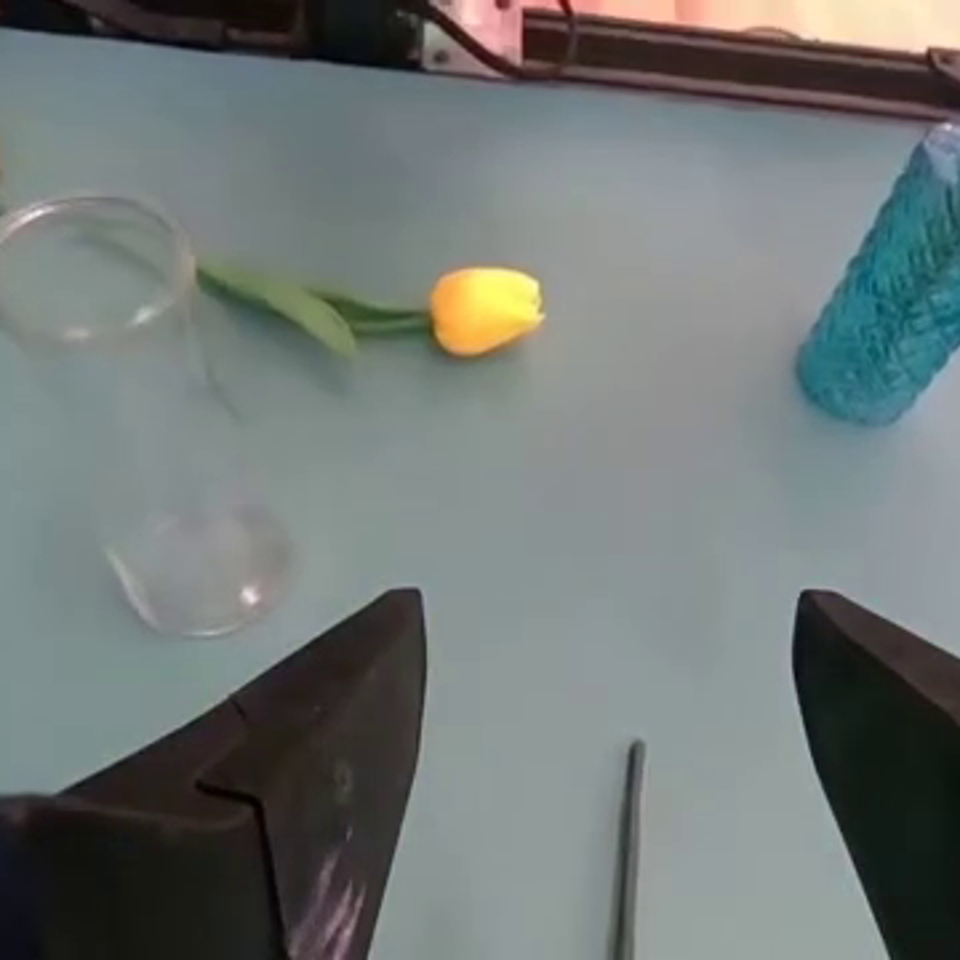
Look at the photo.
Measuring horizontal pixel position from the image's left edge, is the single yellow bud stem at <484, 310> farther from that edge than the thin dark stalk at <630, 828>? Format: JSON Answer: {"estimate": "no"}
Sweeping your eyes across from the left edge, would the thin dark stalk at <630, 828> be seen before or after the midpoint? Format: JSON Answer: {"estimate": "after"}
